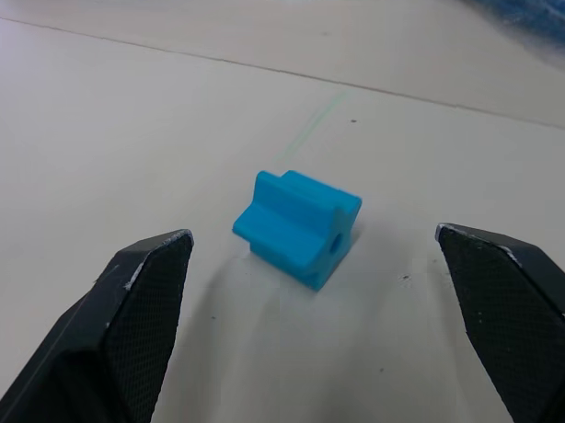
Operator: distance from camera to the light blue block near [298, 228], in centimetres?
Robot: 11.0 cm
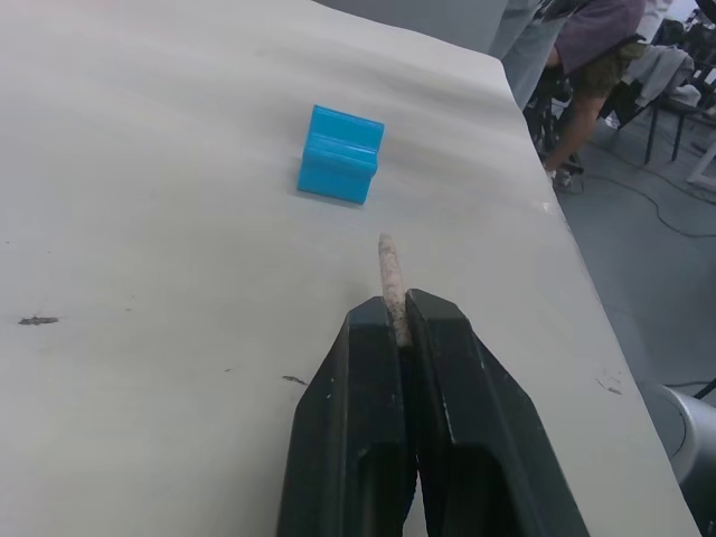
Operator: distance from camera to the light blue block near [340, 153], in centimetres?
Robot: 16.6 cm
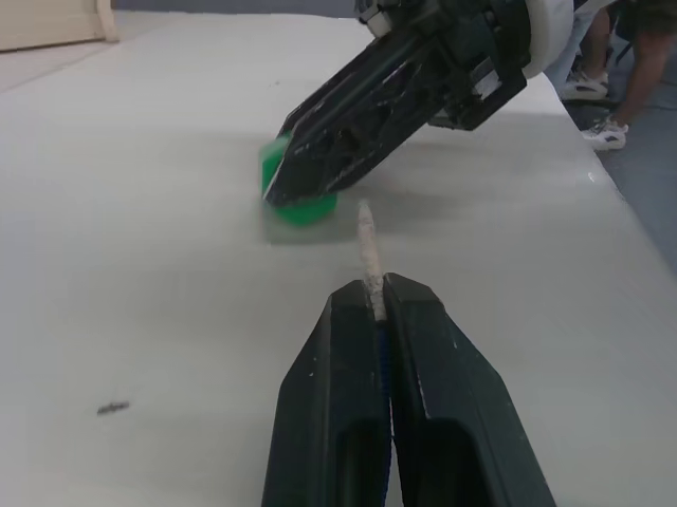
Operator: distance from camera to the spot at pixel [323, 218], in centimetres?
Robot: 16.6 cm
